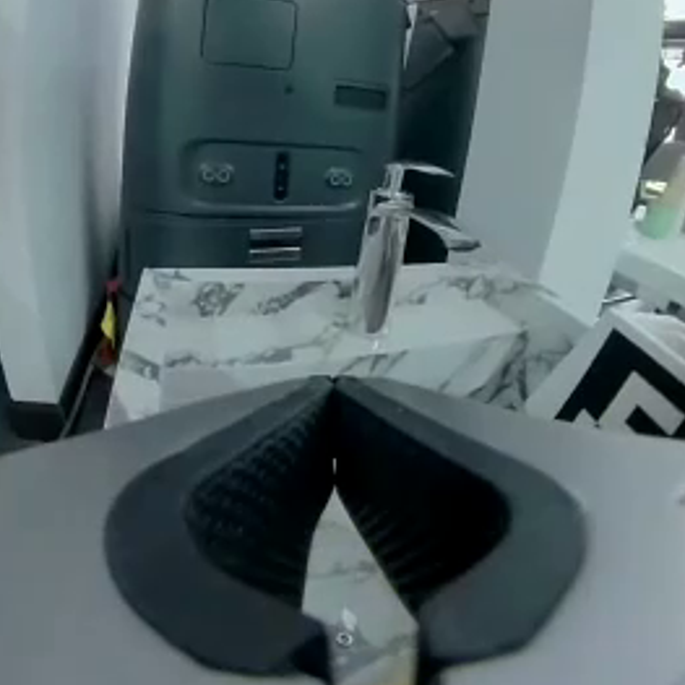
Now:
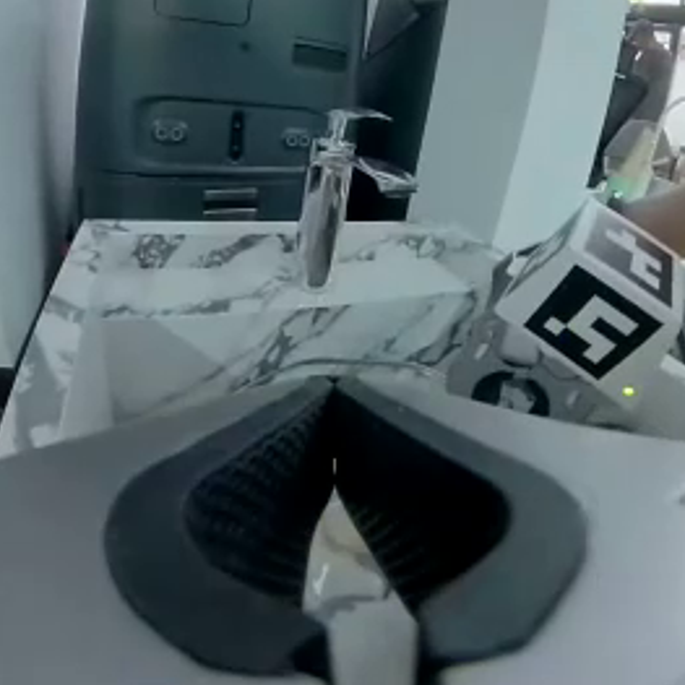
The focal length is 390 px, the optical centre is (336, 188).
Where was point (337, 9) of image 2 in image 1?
[376, 49]
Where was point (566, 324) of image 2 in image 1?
moved
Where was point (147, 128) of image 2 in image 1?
[194, 171]
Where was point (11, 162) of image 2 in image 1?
[59, 202]
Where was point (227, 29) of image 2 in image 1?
[272, 73]
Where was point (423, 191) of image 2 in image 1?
[465, 227]
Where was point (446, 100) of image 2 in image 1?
[487, 137]
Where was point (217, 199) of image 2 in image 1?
[263, 238]
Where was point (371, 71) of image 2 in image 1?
[407, 106]
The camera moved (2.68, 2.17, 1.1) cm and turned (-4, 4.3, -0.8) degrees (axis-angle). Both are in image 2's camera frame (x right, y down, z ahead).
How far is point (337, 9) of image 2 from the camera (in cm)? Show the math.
Match in image 1: (376, 49)
Lens distortion: too large to triangulate
Estimated depth ~ 70.3 cm
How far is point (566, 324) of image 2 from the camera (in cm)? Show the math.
Match in image 1: it moved, so can't triangulate
Estimated depth ~ 17.5 cm
